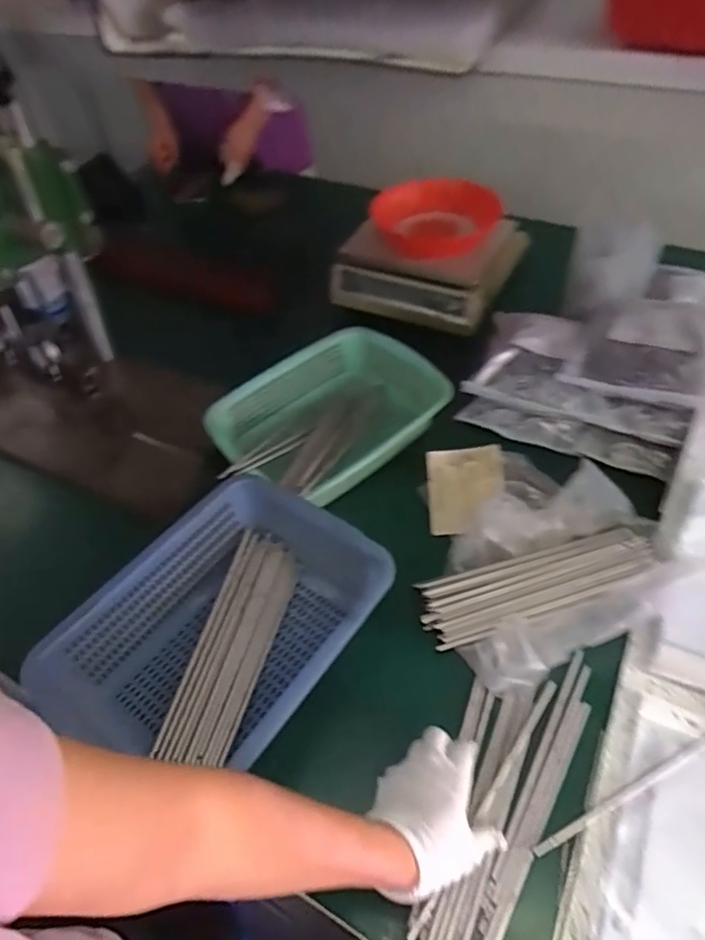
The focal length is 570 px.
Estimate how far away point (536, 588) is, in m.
0.64
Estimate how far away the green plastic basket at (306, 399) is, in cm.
81.3
